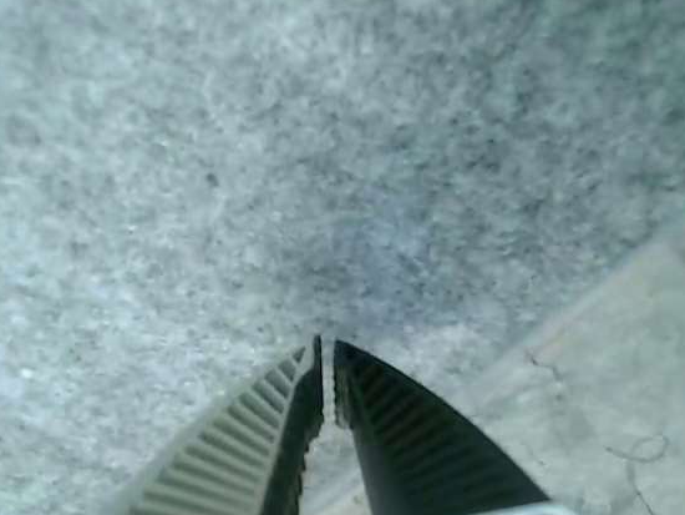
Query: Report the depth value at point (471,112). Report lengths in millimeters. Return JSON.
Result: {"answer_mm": 96}
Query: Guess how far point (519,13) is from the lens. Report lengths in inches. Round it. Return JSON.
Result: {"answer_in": 3}
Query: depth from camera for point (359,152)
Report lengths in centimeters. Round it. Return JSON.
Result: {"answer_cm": 10}
